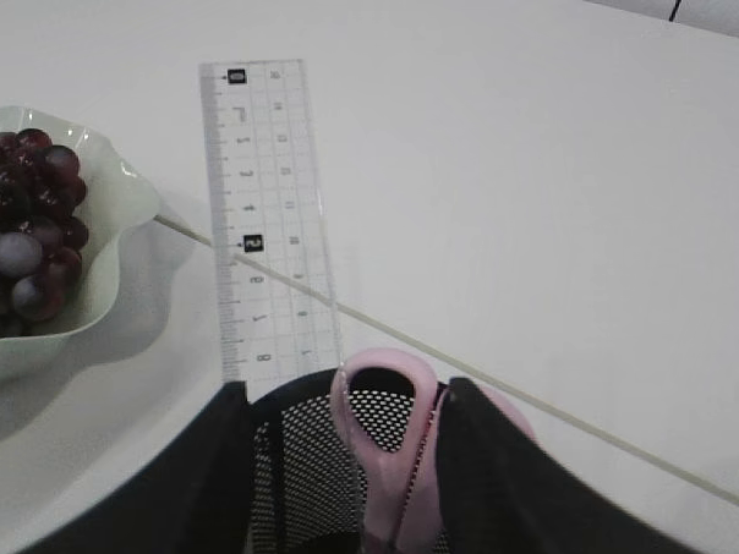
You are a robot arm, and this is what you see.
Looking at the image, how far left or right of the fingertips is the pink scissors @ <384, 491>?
Right 11mm
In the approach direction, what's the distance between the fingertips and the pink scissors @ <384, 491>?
19mm
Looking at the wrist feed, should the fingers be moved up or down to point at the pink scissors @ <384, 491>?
Down
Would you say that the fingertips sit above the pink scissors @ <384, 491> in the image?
Yes
